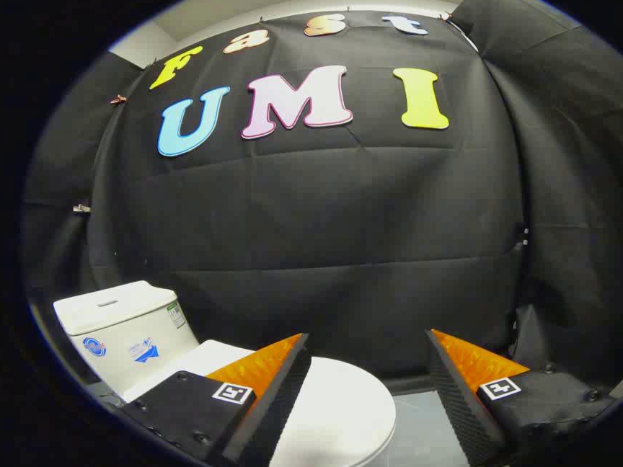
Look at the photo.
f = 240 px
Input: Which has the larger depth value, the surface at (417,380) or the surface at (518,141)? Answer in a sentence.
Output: My answer is the surface at (417,380).
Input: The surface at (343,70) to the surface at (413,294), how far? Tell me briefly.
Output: Just about 882 millimetres.
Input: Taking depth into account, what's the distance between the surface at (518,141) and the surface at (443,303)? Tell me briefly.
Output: Close to 710 millimetres.
